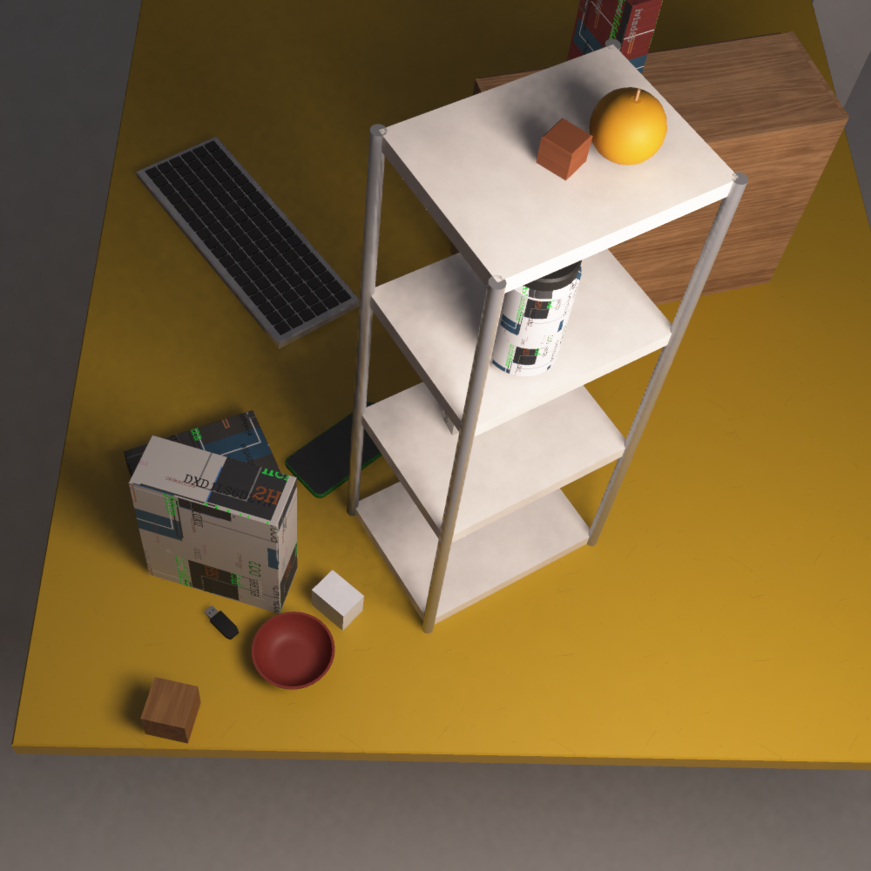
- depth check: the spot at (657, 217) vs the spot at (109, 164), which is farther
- The spot at (109, 164) is the more distant one.
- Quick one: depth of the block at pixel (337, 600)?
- About 141 cm from the camera.
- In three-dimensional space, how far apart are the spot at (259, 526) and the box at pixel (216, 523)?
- About 5 cm apart.
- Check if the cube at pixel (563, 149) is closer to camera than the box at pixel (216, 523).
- yes
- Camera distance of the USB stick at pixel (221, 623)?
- It's 142 cm away.
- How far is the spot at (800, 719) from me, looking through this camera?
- The spot at (800, 719) sits about 143 cm away.
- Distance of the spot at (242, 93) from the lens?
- Looks like 188 cm.
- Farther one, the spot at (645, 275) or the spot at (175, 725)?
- I'd go with the spot at (645, 275).
